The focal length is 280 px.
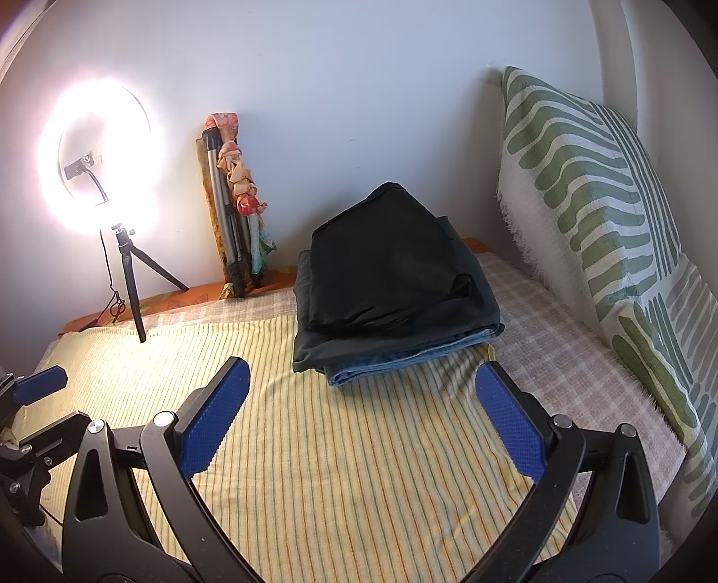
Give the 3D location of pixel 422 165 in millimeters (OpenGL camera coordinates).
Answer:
(123, 237, -505)

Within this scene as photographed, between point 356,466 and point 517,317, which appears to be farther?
point 517,317

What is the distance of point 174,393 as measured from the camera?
28.6 centimetres

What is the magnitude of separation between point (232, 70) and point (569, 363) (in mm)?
680

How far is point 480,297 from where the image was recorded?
0.975 feet

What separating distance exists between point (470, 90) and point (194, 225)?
61.0 centimetres

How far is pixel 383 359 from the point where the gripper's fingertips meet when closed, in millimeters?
169

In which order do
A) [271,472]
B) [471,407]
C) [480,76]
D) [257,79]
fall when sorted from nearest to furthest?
[271,472] → [471,407] → [257,79] → [480,76]

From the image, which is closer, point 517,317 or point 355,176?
point 517,317

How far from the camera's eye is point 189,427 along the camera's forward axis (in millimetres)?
63

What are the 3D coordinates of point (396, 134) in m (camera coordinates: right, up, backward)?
(0.068, 0.279, -0.460)

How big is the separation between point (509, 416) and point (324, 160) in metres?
0.48

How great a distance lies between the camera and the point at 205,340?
374 millimetres

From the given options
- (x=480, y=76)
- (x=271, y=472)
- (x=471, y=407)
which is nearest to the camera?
(x=271, y=472)

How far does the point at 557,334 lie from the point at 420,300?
0.863 feet

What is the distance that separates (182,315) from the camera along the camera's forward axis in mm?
427

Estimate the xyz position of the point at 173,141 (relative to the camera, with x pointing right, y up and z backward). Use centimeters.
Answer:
(-32.2, 24.7, -35.2)

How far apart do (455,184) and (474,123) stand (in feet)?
0.47

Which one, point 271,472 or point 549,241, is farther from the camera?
point 549,241

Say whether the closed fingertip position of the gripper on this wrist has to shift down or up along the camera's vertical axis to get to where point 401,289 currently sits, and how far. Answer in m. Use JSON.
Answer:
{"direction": "up", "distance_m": 0.032}

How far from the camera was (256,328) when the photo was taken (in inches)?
15.47

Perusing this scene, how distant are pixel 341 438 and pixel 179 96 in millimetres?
553

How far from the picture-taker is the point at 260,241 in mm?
461

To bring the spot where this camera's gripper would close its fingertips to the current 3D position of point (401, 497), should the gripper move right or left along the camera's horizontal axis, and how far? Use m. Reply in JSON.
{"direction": "right", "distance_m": 0.036}

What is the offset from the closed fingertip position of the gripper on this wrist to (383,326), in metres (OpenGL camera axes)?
(0.023, -0.004, -0.142)

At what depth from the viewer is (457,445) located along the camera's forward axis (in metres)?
0.23

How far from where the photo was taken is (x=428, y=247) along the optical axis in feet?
0.98
